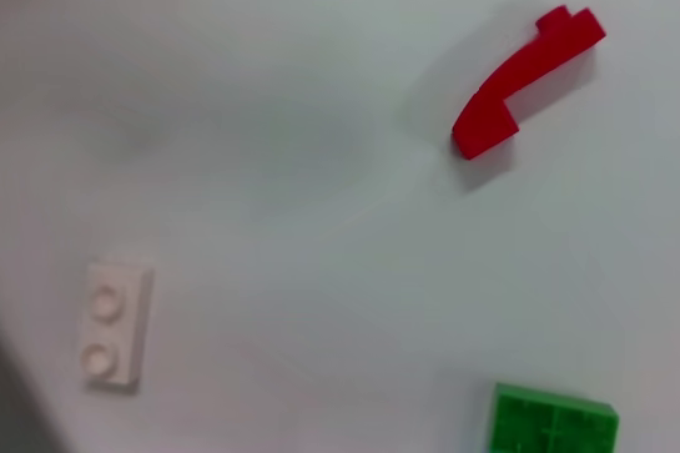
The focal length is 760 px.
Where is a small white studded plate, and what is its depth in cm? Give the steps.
Pixel: (114, 325)
Edges: (107, 390), (122, 263)
Size in the image = √((122 − 107)² + (390 − 263)²) = 128 px
True size ≈ 3.8 cm
Distance from the camera = focal length × true size ÷ size in the image = 760 × 3.8 ÷ 128 = 22.6 cm
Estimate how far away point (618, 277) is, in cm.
20.6
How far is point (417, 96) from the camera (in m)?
0.209
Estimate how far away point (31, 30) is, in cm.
21.7
